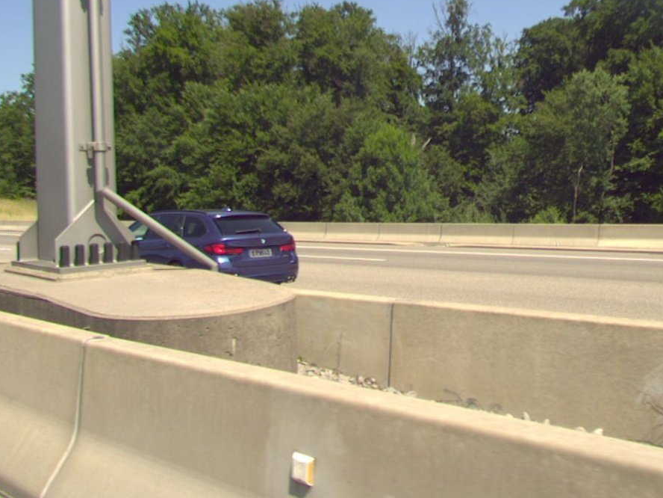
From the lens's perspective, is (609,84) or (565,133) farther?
(565,133)

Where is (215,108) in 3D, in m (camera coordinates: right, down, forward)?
(-10.70, -12.73, 70.47)

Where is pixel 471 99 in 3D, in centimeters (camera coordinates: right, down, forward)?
(1390, -1448, 7240)

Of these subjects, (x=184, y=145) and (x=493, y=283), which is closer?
(x=493, y=283)

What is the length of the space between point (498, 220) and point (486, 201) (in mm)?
3965

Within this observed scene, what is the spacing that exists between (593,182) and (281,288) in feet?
174

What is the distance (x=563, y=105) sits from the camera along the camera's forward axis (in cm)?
6127

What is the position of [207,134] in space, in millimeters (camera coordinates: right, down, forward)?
(-11421, -10372, 70386)

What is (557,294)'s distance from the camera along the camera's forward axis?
1231 centimetres

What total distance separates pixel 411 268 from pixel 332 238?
122cm

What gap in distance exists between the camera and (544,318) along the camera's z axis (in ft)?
31.3

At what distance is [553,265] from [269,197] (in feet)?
160

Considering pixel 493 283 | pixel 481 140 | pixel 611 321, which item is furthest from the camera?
pixel 481 140

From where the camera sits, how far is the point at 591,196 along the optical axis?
2105 inches

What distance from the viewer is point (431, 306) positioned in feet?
36.9

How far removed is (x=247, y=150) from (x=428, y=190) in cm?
1746

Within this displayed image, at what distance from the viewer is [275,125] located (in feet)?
220

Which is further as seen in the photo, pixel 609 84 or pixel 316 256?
pixel 609 84

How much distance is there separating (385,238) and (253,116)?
62725 mm

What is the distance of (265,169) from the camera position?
215 ft

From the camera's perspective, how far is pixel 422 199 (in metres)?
65.0

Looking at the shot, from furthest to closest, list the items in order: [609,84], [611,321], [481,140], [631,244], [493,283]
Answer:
[481,140]
[609,84]
[631,244]
[493,283]
[611,321]

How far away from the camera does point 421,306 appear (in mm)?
11180
